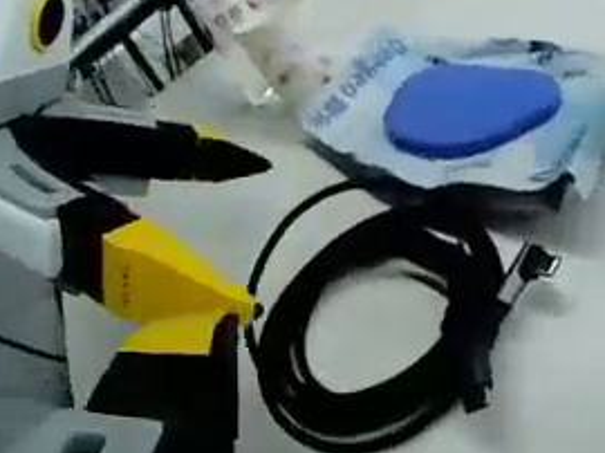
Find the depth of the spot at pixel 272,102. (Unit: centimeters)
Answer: 41.7 centimeters
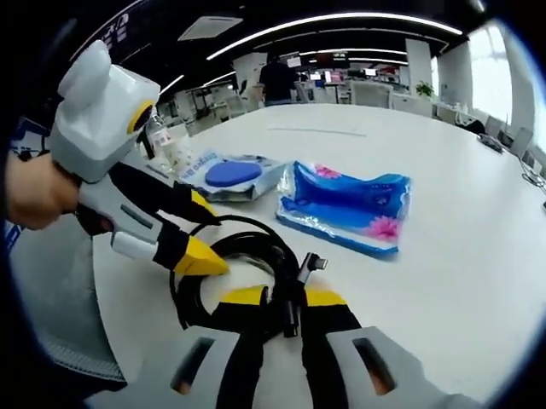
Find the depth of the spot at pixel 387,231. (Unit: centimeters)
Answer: 14.2 centimeters
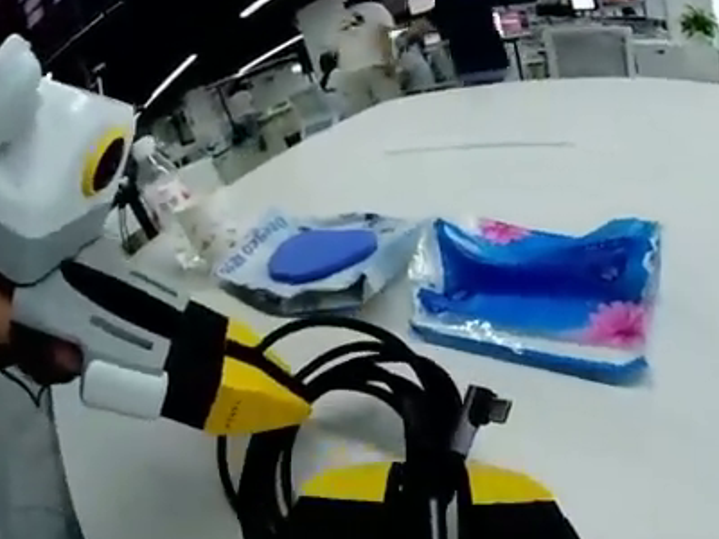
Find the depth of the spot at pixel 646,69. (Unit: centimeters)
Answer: 186.5 centimeters
